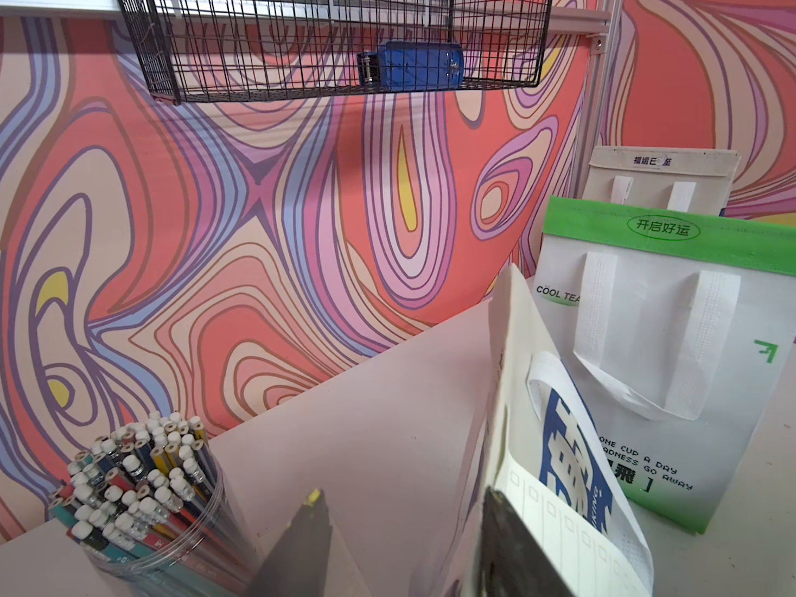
(1) Do I correct left or right to get aligned with the white strap handle seen at (716, 294)?
Solution: right
(2) Ignoring left-right and up-down, how far ahead of the fingers along the gripper's pointing direction is the white strap handle seen at (716, 294)? Report lengths in centimeters. A rough figure will do.
Solution: 19cm
